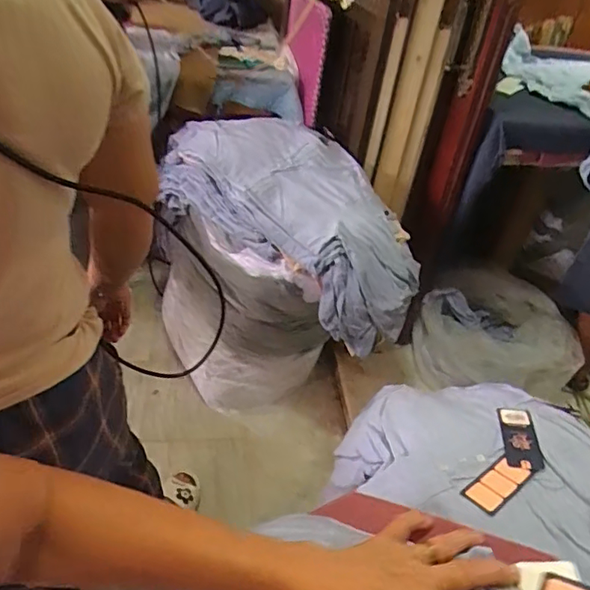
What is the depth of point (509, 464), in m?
0.66
